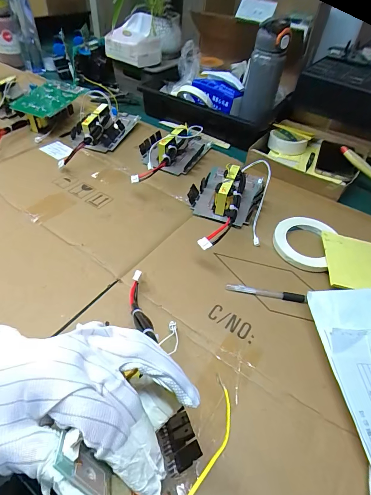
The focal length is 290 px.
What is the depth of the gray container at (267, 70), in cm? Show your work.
Endpoints: (278, 18), (250, 122)
Real span ≈ 24.0 cm
Span in pixels = sqrt((278 - 250)^2 + (122 - 18)^2) = 108 px
Distance = focal length * real span / span in pixels = 290 * 24.0 / 108 = 64.4 cm
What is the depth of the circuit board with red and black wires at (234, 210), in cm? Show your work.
Endpoints: (257, 160), (257, 246)
Real span ≈ 16.2 cm
Span in pixels = 246 - 160 = 86 px
Distance = focal length * real span / span in pixels = 290 * 16.2 / 86 = 54.6 cm
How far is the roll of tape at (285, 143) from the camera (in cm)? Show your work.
Endpoints: (268, 136), (305, 149)
Real span ≈ 9.2 cm
Span in pixels = sqrt((305 - 268)^2 + (149 - 136)^2) = 39 px
Distance = focal length * real span / span in pixels = 290 * 9.2 / 39 = 68.4 cm
